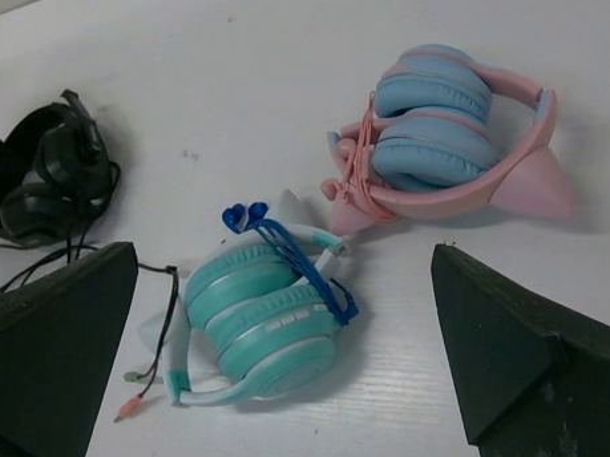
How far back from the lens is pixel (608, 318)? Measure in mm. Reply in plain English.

Seen from the camera, pixel (608, 318) lies at a depth of 336 mm.

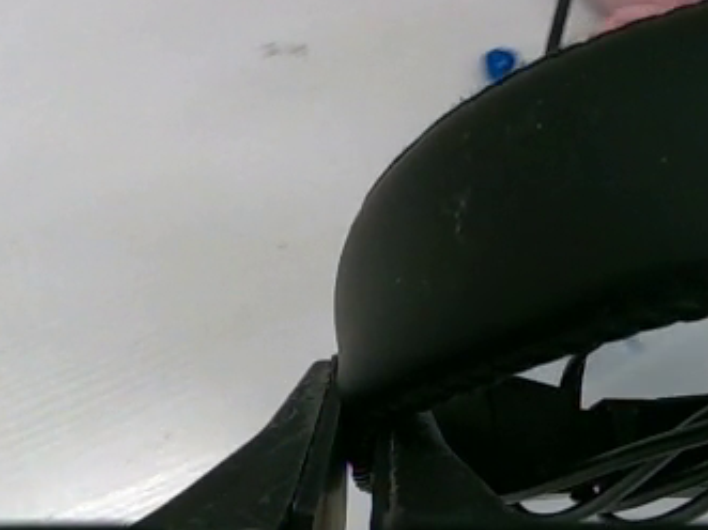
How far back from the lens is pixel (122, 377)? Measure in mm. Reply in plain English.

Seen from the camera, pixel (122, 377) lies at a depth of 413 mm.

